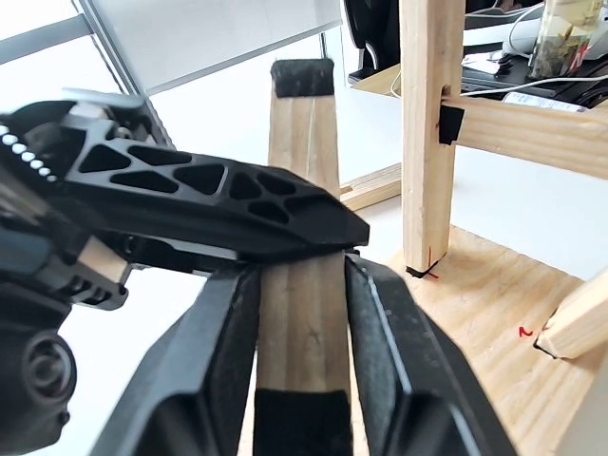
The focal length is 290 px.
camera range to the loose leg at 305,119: 0.108 m
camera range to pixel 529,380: 0.160 m
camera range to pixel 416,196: 0.190 m
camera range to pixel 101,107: 0.097 m
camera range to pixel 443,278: 0.215 m
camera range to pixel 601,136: 0.123 m
